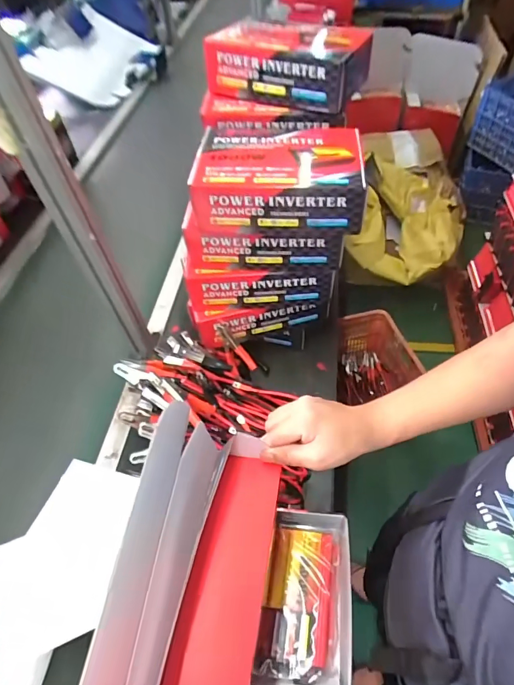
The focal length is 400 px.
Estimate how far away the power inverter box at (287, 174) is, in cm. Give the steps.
Endpoints: (188, 180), (365, 181)
Physical size ≈ 30.0 cm
Apparent size = √((365 - 188)² + (181 - 180)²) = 177 px
Depth = focal length · physical size / apparent size = 400 · 30.0 / 177 = 67.8 cm
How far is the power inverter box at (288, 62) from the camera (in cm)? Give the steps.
Endpoints: (205, 61), (369, 71)
Physical size ≈ 31.9 cm
Apparent size = √((369 - 205)² + (71 - 61)²) = 164 px
Depth = focal length · physical size / apparent size = 400 · 31.9 / 164 = 77.8 cm
